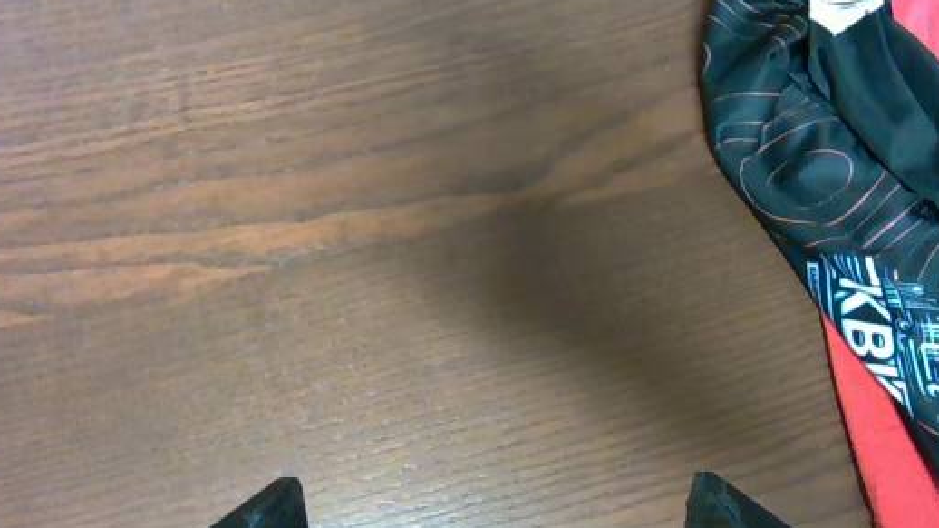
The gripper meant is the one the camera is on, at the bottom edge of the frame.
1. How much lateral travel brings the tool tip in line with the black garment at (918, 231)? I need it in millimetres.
Right: 180 millimetres.
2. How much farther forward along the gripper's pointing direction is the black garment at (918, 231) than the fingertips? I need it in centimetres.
16.8 centimetres.
